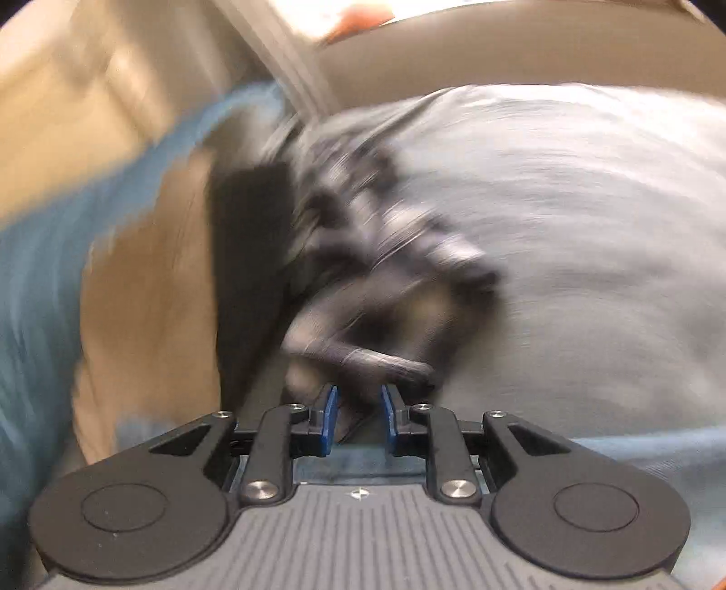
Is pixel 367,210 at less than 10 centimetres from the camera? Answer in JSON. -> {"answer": false}
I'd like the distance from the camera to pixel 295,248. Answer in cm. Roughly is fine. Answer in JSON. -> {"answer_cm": 23}
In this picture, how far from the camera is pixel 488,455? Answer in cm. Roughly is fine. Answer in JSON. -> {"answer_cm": 8}
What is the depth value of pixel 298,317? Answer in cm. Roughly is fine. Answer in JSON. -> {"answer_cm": 21}
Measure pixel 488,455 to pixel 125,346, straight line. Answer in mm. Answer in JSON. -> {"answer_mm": 297}
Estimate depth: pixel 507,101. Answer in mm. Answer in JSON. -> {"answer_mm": 346}
